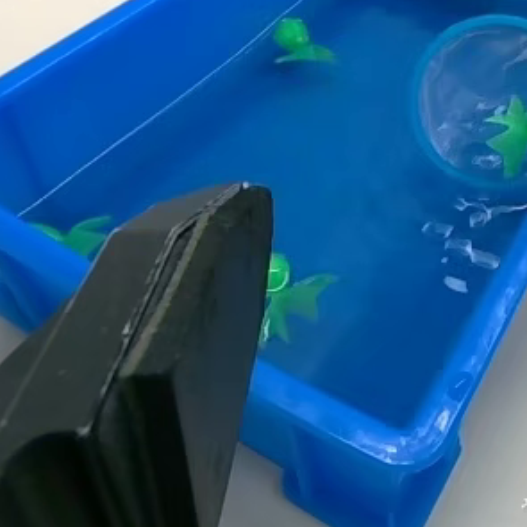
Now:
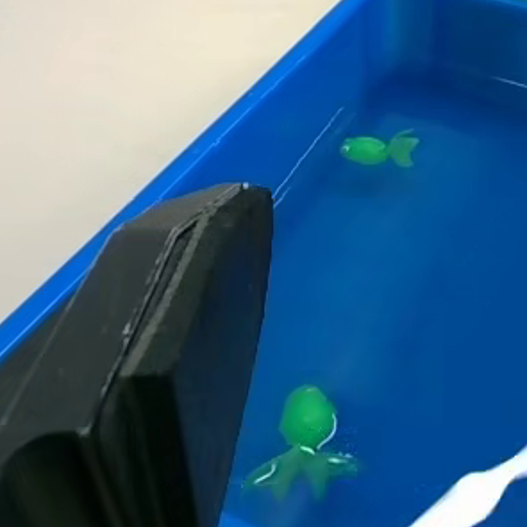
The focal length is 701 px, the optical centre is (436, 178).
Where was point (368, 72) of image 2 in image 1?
out of view
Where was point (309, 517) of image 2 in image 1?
hidden
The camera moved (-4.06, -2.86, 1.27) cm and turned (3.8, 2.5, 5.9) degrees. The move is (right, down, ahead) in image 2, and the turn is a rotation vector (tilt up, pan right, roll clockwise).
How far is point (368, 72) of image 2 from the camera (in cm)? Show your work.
Same point in image 1: out of view, so can't triangulate
Depth ≈ 36.5 cm
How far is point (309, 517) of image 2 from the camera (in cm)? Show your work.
Same point in image 1: hidden, so can't triangulate
Depth ≈ 20.7 cm
